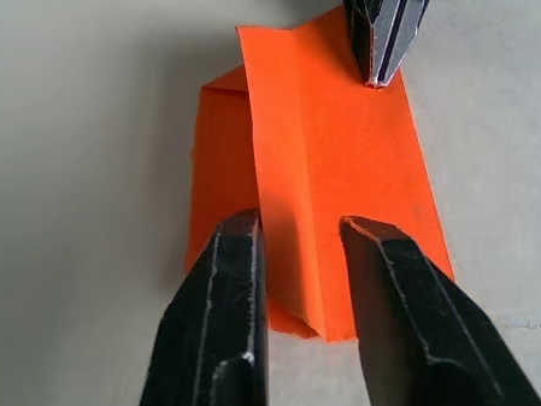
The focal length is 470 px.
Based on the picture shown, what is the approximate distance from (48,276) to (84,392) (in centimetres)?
2.7

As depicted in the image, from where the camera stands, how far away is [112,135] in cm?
12.8

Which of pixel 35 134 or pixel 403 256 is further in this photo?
pixel 35 134

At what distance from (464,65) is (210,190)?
0.120m

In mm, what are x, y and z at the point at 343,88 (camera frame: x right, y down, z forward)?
(24, -38, 154)

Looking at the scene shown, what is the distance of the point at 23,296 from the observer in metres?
0.104

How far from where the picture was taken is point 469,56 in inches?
7.37

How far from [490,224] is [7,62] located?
15.2 cm

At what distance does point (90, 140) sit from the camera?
0.125 meters

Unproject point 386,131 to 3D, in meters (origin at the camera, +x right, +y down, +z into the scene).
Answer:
(0.037, -0.023, 0.151)

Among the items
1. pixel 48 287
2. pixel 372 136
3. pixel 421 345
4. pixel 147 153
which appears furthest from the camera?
pixel 372 136

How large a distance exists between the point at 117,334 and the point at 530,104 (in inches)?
6.74

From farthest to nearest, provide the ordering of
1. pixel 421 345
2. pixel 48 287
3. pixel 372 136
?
pixel 372 136 > pixel 48 287 > pixel 421 345

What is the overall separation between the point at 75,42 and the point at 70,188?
0.050m

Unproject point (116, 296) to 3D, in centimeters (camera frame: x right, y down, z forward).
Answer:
(-3.5, 2.1, 10.9)

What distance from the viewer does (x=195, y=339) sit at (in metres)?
0.063

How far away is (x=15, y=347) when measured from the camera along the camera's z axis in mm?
99

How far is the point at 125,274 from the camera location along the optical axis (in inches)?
4.43

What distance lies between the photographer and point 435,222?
0.142 metres

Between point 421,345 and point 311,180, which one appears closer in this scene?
point 421,345

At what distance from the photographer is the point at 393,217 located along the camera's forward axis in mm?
137

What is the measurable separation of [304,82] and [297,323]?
2.98 inches
